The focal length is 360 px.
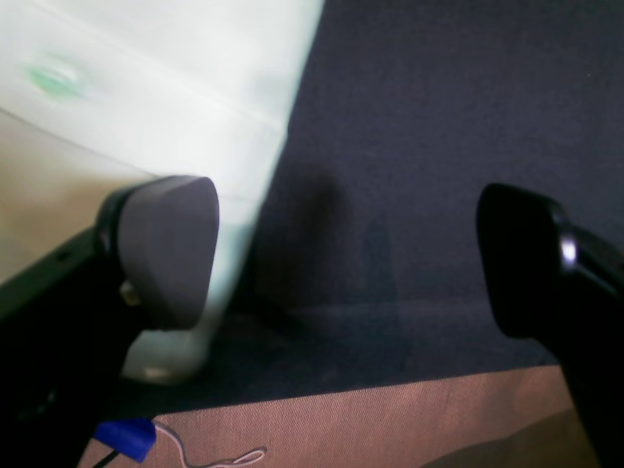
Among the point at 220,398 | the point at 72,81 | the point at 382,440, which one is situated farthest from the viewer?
the point at 382,440

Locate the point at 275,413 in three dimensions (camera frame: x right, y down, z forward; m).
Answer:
(-0.103, 0.530, 1.062)

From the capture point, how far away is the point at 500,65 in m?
0.176

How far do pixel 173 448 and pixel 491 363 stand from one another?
1070 millimetres

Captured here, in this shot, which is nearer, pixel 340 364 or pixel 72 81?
pixel 72 81

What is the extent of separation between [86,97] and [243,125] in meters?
0.057

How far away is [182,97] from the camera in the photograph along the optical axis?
148 millimetres

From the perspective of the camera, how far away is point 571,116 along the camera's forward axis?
0.632ft

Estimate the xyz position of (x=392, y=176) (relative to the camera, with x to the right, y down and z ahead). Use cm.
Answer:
(4.1, -2.9, 17.8)

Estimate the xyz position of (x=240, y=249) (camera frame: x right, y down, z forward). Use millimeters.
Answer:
(-33, 7, 171)

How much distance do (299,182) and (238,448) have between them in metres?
1.132

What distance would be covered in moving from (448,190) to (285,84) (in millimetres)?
100

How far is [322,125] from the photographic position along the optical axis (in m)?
0.165

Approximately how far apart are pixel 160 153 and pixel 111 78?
3.1cm

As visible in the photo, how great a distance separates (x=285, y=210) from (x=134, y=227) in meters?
0.105

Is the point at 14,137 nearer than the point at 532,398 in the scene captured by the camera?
Yes

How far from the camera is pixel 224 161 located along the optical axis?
0.159 m

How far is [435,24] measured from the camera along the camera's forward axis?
6.44 inches

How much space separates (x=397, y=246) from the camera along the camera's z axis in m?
0.190

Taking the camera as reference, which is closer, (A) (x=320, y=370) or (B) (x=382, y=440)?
(A) (x=320, y=370)

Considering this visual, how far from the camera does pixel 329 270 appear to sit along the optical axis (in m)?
0.184

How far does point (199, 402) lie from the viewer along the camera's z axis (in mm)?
187

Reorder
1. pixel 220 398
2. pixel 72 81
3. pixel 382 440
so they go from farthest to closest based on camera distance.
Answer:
pixel 382 440 → pixel 220 398 → pixel 72 81
